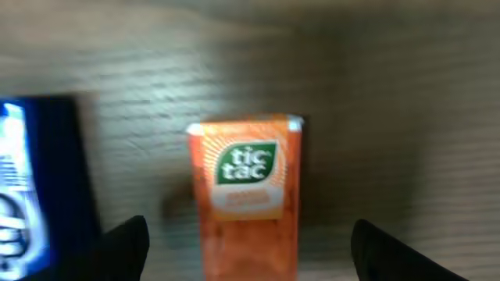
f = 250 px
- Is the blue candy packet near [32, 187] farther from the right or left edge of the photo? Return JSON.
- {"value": "right"}
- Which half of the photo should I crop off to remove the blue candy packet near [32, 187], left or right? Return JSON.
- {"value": "left"}
